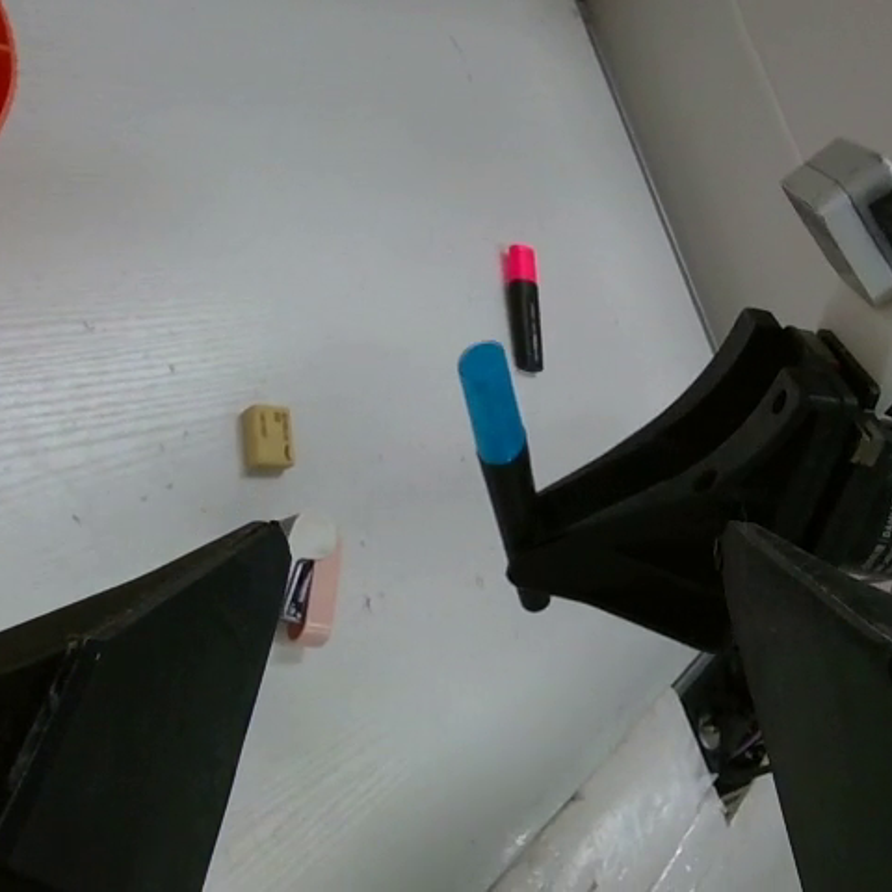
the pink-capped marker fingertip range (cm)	44.4
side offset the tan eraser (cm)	left by 13.2
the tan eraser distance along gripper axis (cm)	16.7
